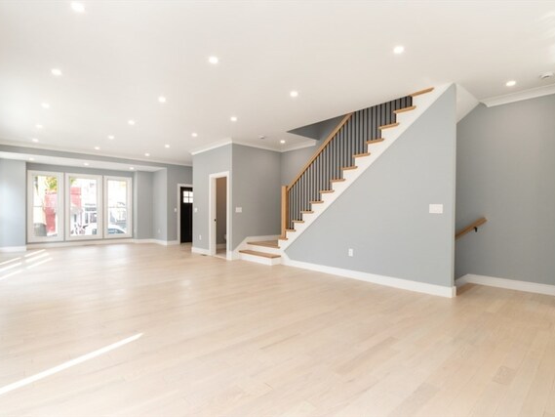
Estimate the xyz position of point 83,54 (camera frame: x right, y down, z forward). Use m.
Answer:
(-2.23, -1.77, 3.28)

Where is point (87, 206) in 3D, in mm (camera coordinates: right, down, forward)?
(-6819, -72, 10251)

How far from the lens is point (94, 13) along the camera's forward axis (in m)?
2.59

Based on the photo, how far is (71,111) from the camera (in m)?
5.21

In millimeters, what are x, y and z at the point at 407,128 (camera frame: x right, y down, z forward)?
(2019, -1248, 4544)

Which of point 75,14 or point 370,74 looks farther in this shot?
point 370,74

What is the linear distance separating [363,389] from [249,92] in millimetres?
4023

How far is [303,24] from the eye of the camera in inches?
111

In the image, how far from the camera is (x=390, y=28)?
113 inches

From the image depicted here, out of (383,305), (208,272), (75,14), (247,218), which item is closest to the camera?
(75,14)

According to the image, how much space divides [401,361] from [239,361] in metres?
1.28

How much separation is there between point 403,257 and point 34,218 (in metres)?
10.8

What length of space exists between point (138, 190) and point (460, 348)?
11105mm

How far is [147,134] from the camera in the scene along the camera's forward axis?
6791 mm

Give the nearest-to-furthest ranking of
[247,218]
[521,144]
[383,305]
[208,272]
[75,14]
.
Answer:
1. [75,14]
2. [383,305]
3. [521,144]
4. [208,272]
5. [247,218]

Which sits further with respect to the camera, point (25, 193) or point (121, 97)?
point (25, 193)

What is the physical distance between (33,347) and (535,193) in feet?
21.0

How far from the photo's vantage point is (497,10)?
262cm

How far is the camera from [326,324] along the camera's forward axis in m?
3.07

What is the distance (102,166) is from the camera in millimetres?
9943

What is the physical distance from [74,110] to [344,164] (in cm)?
520

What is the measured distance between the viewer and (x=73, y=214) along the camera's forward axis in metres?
9.95

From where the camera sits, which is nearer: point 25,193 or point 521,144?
point 521,144
